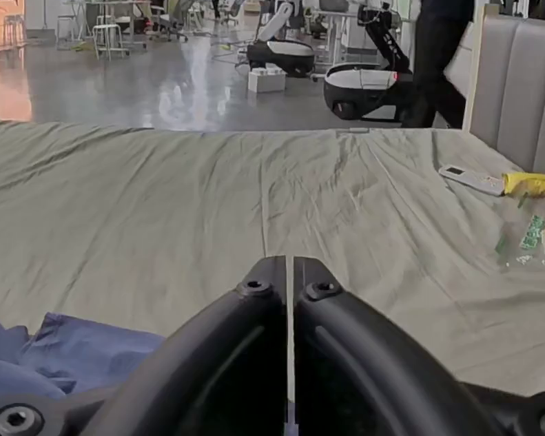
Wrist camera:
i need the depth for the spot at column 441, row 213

Roughly 0.664 m.

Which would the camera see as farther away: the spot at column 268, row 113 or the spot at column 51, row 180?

The spot at column 268, row 113.

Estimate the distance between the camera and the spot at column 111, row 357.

Roughly 0.396 m.

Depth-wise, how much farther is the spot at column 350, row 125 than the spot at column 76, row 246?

Roughly 2.109 m.

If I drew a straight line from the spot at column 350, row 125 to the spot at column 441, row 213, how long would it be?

Roughly 2.113 m.

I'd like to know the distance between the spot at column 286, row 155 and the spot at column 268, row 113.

Roughly 2.103 m.

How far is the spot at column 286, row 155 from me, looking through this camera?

Roughly 0.900 m.

